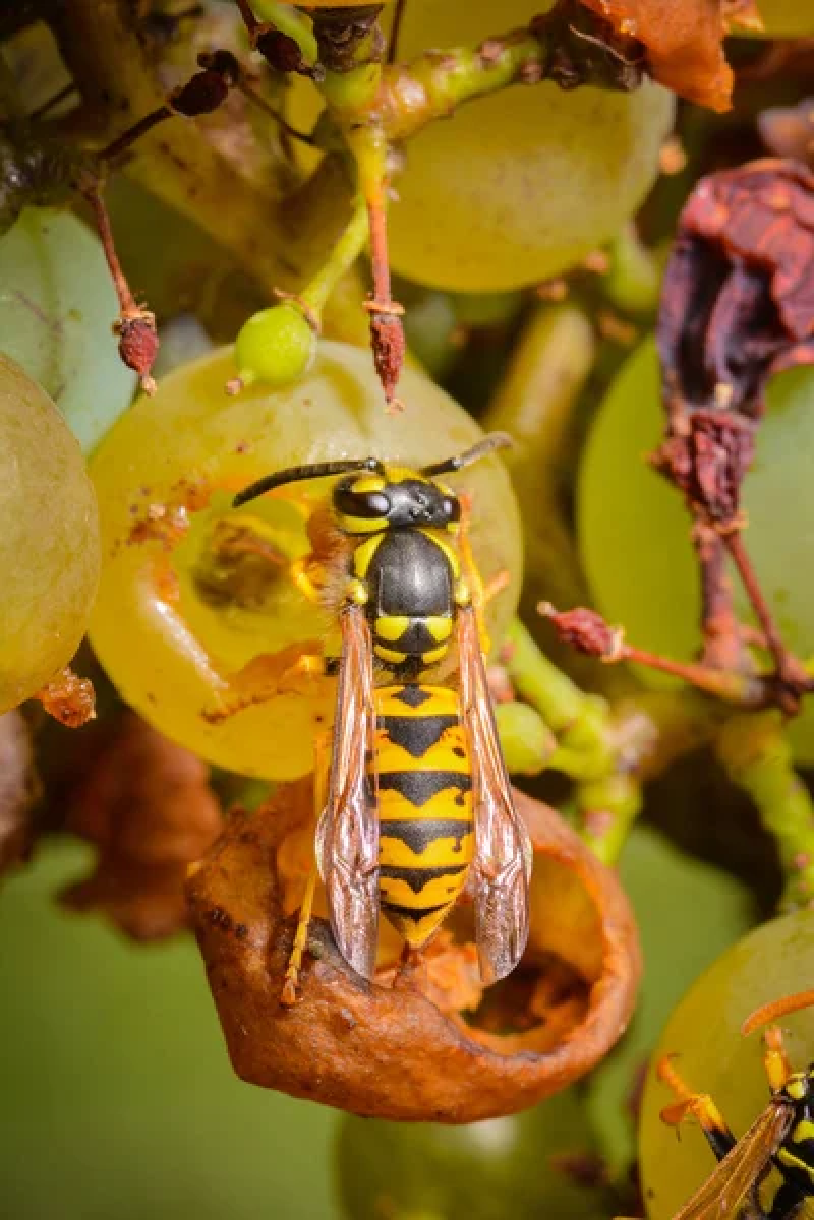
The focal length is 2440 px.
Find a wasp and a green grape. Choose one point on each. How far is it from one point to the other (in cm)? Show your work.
Wasp: pixel (410, 726), depth ≈ 7.5 cm
Green grape: pixel (247, 582), depth ≈ 7.6 cm
Difference across the image ≈ 0.7 cm
Depth difference = 7.6 - 7.5 = 0.1 cm
Total distance = √(difference across the image² + depth difference²) = √(0.7² + 0.1²) = 0.7 cm
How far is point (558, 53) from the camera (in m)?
0.072
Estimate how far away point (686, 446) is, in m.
0.079
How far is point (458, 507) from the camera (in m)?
0.075
